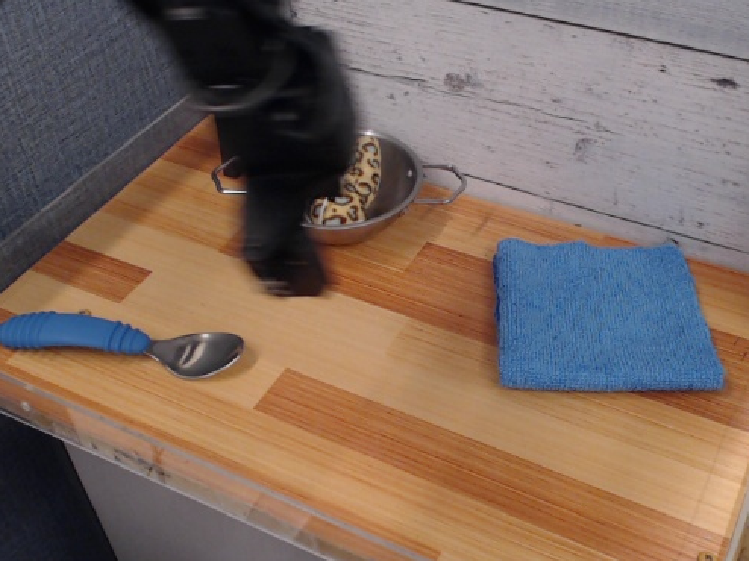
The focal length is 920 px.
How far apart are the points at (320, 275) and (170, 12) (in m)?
0.124
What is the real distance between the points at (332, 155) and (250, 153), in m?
0.031
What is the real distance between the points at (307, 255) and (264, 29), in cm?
8.9
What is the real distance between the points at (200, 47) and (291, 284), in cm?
11.9
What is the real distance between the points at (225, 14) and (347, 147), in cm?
7.3
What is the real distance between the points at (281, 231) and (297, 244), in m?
0.009
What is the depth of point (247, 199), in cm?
35.0
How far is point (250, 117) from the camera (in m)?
0.329
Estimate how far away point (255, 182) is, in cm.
35.3
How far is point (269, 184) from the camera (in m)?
0.351
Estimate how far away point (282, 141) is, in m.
0.340
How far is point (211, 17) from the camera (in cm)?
29.1
